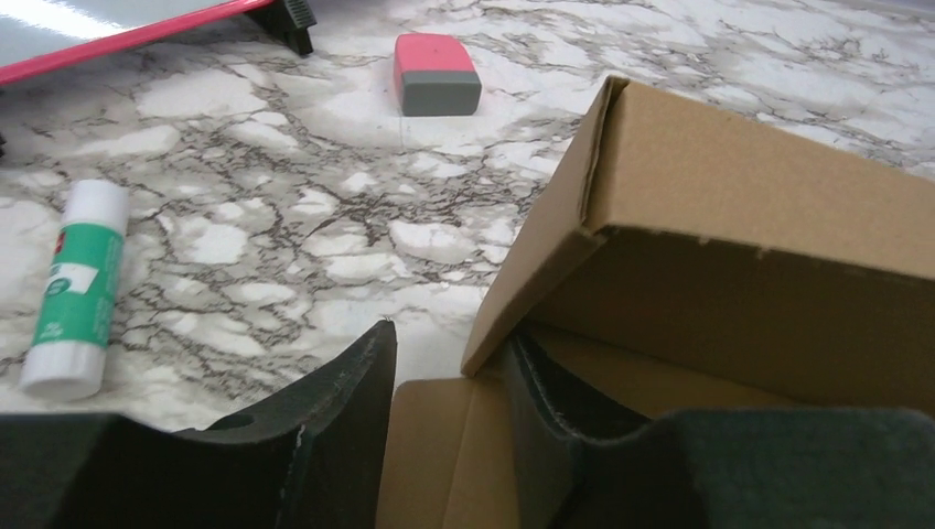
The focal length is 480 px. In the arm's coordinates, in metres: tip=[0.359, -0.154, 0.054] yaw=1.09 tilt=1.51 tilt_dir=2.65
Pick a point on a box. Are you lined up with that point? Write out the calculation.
Box: pixel (771, 245)
Where the gripper would land, going straight down: (432, 382)
Gap right in the image ≈ 0.034 m
Gap up in the image ≈ -0.031 m (measured in the arm's xy plane; from this camera angle, the point appears above the landing spot)
Image right, in the arm's axes = (cos(yaw), sin(yaw)) = (cos(1.09), sin(1.09)) = (0.462, 0.887)
Image up, in the arm's axes = (-sin(yaw), cos(yaw)) = (-0.887, 0.462)
Move = gap right * image right + gap up * image up = 0.034 * (0.462, 0.887) + (-0.031) * (-0.887, 0.462) = (0.043, 0.016) m
Goal = tip + move = (0.359, -0.154) + (0.043, 0.016) = (0.402, -0.138) m
Distance to move = sqrt(0.043^2 + 0.016^2) = 0.046 m
Lined up (within 0.02 m)? 0.046 >= 0.02, so no
